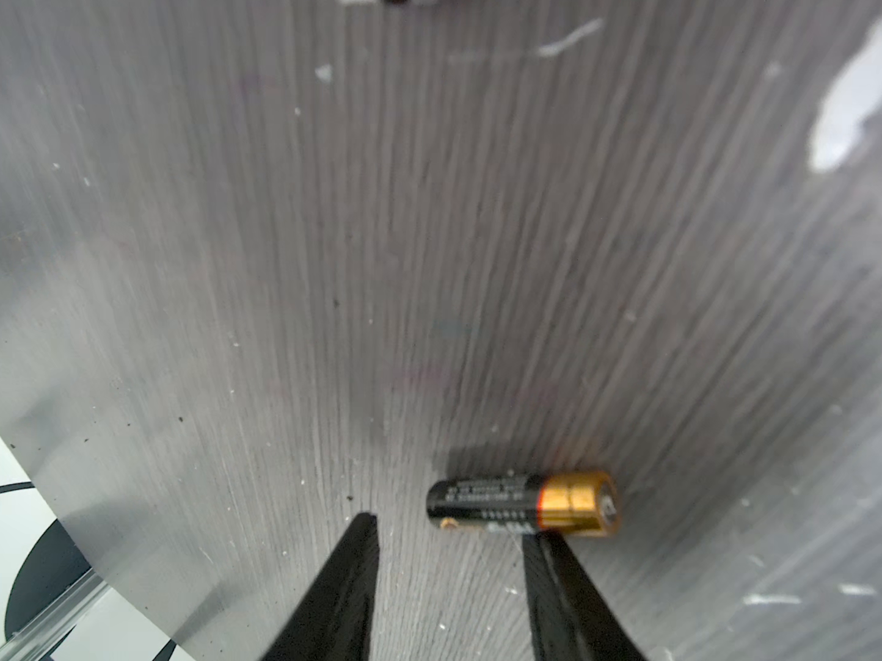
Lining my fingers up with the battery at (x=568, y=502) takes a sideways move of 0.022 metres right.
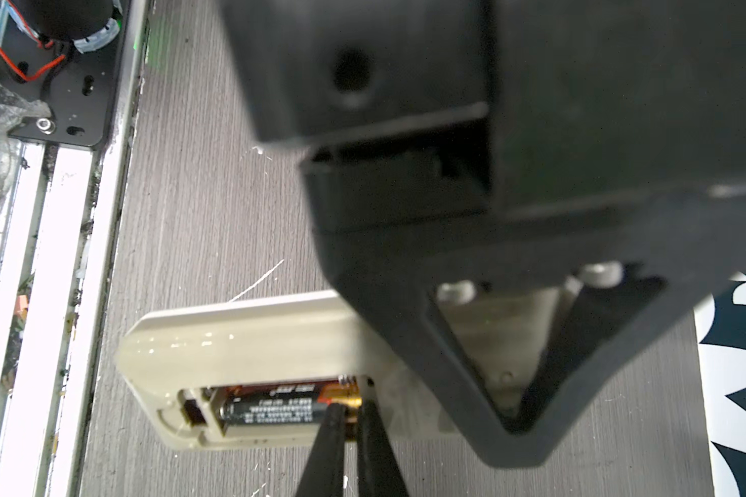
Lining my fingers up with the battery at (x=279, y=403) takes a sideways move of 0.021 metres left.
